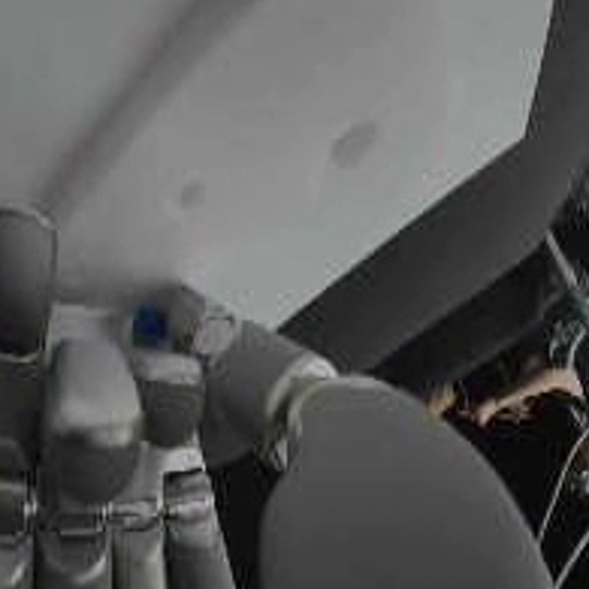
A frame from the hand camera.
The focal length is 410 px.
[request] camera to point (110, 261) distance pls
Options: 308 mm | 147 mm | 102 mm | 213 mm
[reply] 102 mm
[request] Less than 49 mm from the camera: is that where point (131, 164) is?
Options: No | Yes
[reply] No
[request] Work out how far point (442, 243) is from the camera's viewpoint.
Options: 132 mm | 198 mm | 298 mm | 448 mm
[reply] 298 mm
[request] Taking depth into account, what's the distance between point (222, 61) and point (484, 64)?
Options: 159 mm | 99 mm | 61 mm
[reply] 99 mm
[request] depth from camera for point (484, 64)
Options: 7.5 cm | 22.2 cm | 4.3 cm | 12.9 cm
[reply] 12.9 cm
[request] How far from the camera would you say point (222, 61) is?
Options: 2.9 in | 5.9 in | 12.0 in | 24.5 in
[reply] 2.9 in
